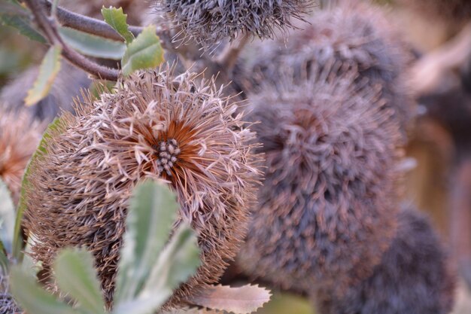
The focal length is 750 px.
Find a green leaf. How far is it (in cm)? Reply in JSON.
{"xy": [26, 187], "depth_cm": 27.9}
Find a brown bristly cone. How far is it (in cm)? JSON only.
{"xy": [138, 153], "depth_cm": 25.1}
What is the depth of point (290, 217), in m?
0.34
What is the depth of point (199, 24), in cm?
27.0
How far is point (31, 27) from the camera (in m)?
0.25
